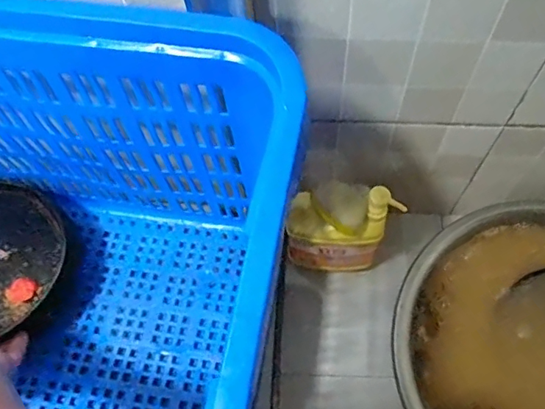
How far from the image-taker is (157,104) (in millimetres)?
494

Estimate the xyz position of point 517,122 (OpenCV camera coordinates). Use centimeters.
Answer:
(33.5, -11.2, 63.1)

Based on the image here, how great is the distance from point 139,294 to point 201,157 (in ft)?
0.77

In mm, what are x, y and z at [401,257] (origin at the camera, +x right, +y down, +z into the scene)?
(236, 96, 858)

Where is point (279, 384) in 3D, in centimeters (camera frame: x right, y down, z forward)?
(1.4, 28.4, 75.8)

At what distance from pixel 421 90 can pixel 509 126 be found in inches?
5.97

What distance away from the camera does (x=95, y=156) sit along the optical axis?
23.46 inches

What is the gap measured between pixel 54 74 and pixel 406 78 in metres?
0.38

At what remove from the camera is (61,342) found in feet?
2.13

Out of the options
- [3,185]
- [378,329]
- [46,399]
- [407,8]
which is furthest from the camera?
[378,329]

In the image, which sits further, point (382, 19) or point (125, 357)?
point (125, 357)

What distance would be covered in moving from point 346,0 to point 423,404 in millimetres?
509

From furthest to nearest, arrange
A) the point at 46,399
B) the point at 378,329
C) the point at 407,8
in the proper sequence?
the point at 378,329, the point at 46,399, the point at 407,8

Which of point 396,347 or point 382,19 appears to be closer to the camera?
point 382,19

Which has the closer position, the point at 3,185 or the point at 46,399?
the point at 46,399

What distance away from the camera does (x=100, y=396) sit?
0.62 metres

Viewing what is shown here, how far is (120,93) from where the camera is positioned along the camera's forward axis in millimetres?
487

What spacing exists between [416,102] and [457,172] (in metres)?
0.20

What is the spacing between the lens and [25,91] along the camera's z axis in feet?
1.67

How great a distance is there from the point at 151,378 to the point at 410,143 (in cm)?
47.1

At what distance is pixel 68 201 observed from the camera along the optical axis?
72.0 cm

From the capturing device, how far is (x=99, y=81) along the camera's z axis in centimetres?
47.9

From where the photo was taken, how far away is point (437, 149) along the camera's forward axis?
2.255ft
